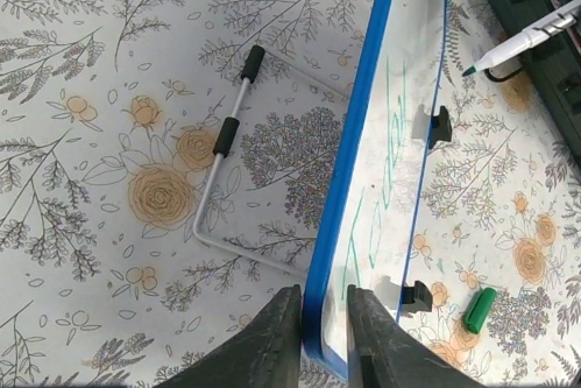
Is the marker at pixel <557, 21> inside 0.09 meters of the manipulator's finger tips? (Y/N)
N
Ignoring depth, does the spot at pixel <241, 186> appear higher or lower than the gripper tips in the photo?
higher
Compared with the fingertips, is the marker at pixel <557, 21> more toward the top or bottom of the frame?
top
